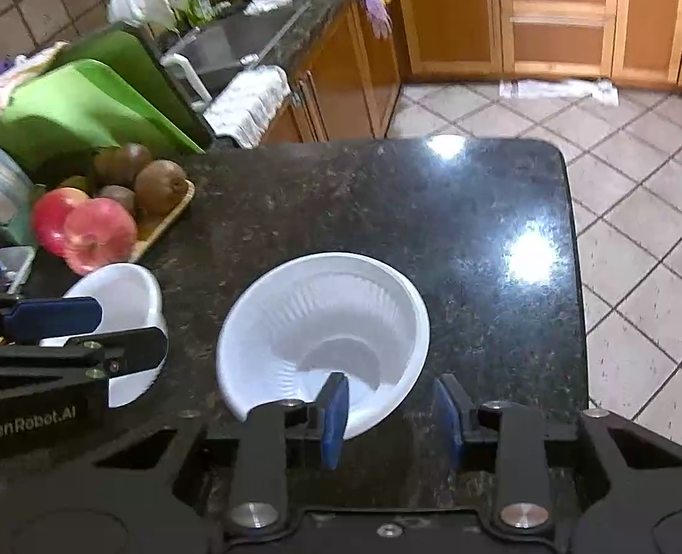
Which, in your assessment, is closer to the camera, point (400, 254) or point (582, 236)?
point (400, 254)

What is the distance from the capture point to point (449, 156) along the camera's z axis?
16.64 inches

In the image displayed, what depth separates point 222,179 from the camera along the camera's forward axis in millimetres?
490

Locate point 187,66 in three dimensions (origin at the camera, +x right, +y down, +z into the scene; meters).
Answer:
(-0.218, -0.287, 0.563)

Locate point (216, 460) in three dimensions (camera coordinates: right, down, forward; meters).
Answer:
(-0.025, 0.036, 0.084)

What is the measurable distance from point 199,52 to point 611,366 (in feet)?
5.184

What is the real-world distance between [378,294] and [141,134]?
0.444m

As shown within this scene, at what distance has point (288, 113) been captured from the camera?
1.059 meters

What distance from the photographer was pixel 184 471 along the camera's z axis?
6.9 cm

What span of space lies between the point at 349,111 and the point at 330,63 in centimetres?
24.3

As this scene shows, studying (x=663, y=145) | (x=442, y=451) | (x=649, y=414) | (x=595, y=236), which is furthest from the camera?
(x=663, y=145)

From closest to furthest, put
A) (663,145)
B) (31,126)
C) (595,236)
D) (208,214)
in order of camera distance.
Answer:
1. (208,214)
2. (31,126)
3. (595,236)
4. (663,145)

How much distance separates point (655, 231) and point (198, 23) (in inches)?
74.29

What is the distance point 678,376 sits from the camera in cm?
110.3

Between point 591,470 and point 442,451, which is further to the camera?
point 442,451

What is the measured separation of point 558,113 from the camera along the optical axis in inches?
78.98

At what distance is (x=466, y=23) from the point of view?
201.7cm

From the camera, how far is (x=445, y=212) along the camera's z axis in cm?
37.8

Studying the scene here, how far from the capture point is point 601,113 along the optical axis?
6.363 ft

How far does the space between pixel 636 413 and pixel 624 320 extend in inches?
12.95

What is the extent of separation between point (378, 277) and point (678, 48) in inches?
98.54

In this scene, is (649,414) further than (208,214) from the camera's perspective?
Yes

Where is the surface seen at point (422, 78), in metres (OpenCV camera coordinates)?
(0.433, -1.107, 2.365)
